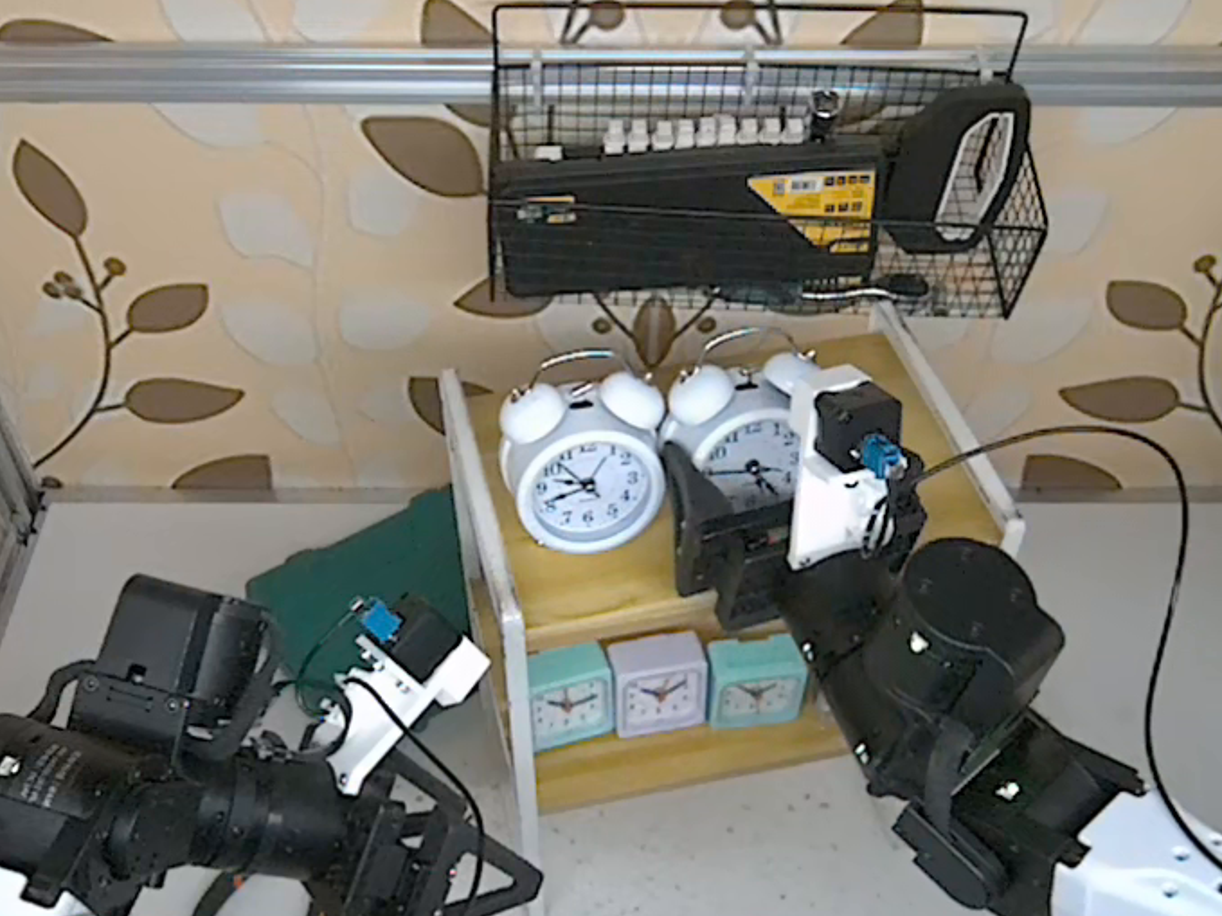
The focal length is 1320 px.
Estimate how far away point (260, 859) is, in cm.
58.2
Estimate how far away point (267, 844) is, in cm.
58.0
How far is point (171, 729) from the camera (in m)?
0.536
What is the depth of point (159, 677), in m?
0.538
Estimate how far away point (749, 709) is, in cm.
86.7
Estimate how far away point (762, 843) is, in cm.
101.0
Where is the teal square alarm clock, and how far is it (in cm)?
(567, 686), 83.7 cm
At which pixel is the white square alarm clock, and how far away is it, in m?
(657, 682), 0.847 m
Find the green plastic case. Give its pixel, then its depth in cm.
(303, 603), 111.0 cm
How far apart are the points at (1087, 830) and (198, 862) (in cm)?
37.8
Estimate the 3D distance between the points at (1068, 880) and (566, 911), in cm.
48.4
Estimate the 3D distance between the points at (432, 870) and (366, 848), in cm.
3.1
